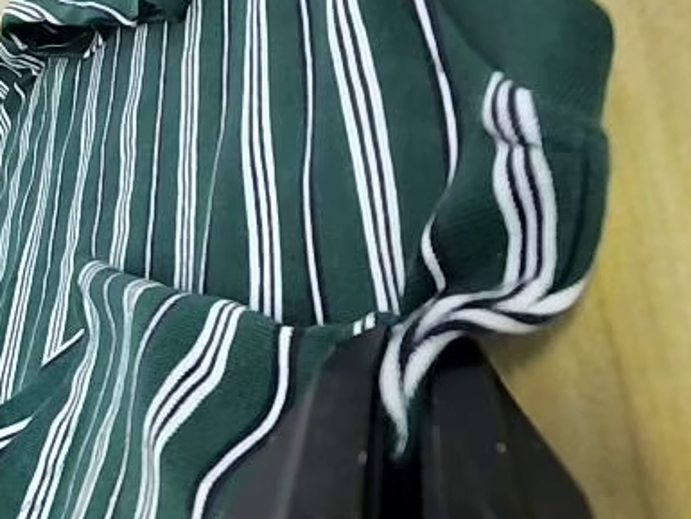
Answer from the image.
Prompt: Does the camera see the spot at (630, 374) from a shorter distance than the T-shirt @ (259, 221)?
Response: Yep.

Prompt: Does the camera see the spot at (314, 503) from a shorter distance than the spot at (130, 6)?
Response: Yep.

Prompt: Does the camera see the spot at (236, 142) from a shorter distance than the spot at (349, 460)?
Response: Nope.

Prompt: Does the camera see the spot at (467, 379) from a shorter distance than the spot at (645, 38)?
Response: Yep.

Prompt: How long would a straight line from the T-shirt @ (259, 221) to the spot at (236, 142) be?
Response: 3.4 cm or so.

